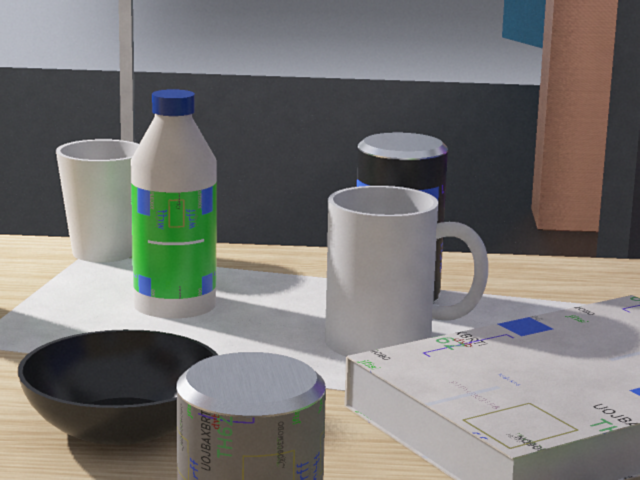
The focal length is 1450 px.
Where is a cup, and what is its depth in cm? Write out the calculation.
Location: (98, 198)
Edge pixels: (98, 140), (98, 262)
Apparent size = 262 − 140 = 122 px
Physical size ≈ 10.5 cm
Distance from the camera = focal length × physical size / apparent size = 1450 × 10.5 / 122 = 124.8 cm
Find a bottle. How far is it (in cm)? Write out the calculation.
Location: (173, 213)
Edge pixels: (173, 90), (173, 318)
Apparent size = 318 − 90 = 228 px
Physical size ≈ 16.4 cm
Distance from the camera = focal length × physical size / apparent size = 1450 × 16.4 / 228 = 104.3 cm
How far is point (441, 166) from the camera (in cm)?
105.4
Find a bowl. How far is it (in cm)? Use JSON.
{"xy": [110, 381], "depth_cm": 91.2}
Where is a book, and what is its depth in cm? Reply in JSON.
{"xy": [514, 396], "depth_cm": 84.5}
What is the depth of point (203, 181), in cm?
103.0
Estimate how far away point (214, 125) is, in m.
4.739
